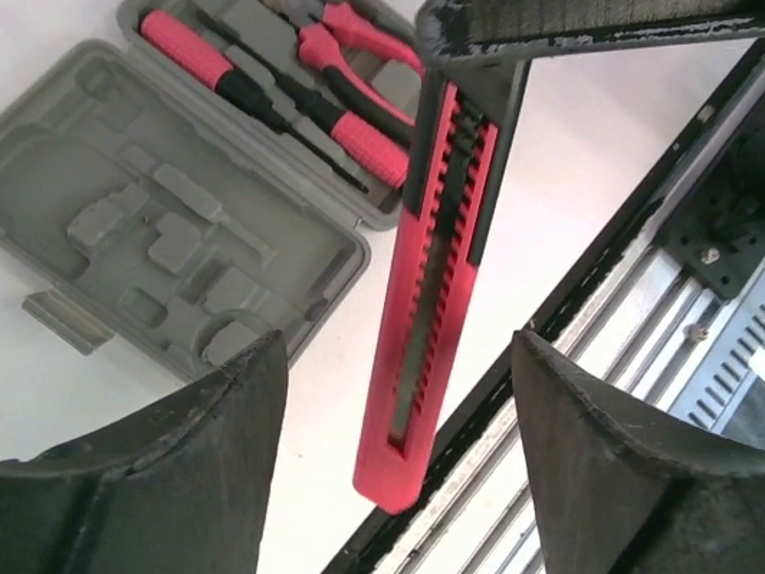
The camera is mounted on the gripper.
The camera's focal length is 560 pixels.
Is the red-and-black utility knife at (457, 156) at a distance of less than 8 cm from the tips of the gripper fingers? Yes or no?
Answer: yes
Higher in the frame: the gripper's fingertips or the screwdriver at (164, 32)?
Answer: the screwdriver at (164, 32)
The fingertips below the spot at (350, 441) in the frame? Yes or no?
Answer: no
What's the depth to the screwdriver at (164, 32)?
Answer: 31.5 cm
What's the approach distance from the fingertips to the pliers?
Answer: 25.6 cm
